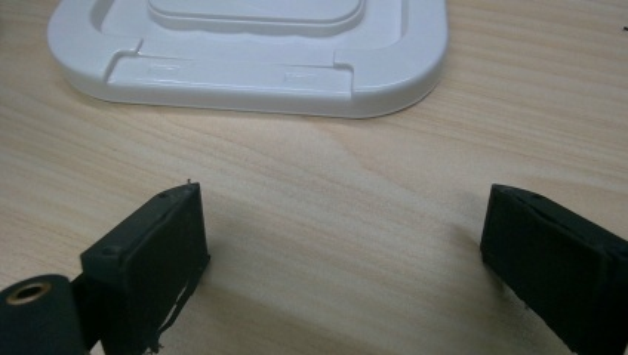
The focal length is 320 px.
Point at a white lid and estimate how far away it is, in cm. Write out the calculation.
Pixel: (338, 58)
Edges: (58, 59), (442, 59)
Span in the image = 442 - 58 = 384 px
Physical span ≈ 14.7 cm
Distance = focal length * physical span / span in the image = 320 * 14.7 / 384 = 12.2 cm
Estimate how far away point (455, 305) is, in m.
0.093
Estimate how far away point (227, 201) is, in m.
0.109
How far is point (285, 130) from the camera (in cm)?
12.2
